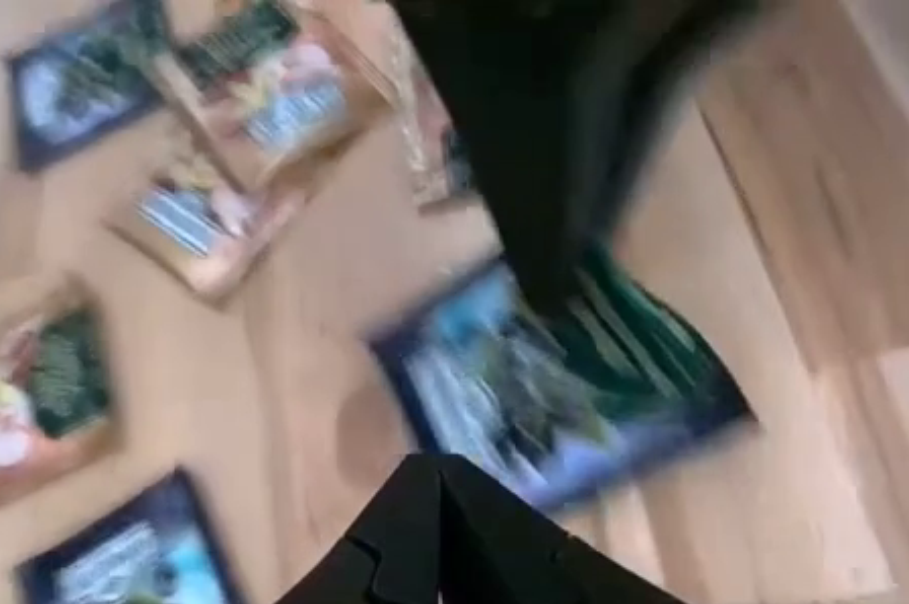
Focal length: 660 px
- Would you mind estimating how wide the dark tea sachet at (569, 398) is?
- Around 7.2 cm, I'd say.
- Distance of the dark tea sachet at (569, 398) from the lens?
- Depth: 16.6 cm.
